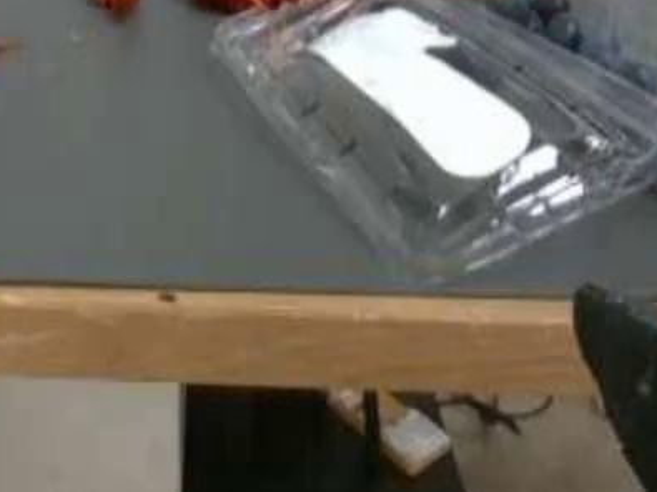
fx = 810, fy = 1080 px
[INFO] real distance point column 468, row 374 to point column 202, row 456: 1061 mm
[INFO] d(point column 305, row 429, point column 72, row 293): 1126 mm
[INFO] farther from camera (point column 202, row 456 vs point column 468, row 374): point column 202, row 456
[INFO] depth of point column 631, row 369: 113 mm
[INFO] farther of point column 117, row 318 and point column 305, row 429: point column 305, row 429
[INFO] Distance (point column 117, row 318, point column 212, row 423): 1104 mm
